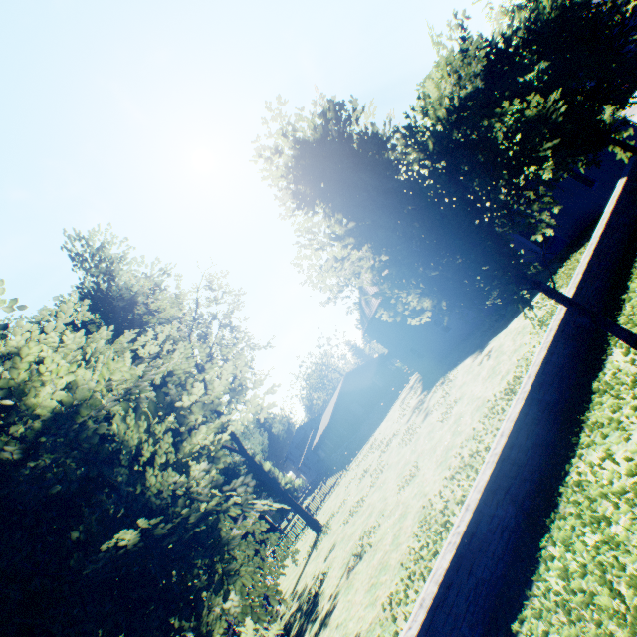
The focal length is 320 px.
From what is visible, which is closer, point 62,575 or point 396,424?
point 62,575

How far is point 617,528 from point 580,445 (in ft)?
5.26

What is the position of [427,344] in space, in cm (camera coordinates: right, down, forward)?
(934, 226, 2728)

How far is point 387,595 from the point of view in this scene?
24.1 ft

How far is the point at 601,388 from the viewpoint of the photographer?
5.62 m

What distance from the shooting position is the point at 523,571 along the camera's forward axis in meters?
4.50

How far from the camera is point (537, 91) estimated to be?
25.6 feet

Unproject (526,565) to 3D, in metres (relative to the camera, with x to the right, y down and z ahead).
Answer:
(2.94, 3.50, 4.51)

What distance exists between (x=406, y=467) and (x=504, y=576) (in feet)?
30.2

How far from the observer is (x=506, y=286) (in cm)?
618

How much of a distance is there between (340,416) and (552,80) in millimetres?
36757

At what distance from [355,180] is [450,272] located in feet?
7.49

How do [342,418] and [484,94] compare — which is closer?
[484,94]

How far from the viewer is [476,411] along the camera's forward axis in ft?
35.2

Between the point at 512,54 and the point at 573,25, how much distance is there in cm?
175

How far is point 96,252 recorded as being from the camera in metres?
32.2

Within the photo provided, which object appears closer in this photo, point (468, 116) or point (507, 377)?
point (468, 116)

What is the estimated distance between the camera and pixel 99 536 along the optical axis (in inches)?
77.9

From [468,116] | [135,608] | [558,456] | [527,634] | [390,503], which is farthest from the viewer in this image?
[390,503]

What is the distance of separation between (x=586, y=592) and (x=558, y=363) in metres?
4.45

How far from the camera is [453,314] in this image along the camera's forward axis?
2317cm

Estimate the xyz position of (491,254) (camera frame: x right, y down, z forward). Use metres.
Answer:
(3.03, -1.13, 5.59)

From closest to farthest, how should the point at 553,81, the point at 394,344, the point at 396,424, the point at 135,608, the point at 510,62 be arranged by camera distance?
the point at 135,608 < the point at 553,81 < the point at 510,62 < the point at 396,424 < the point at 394,344
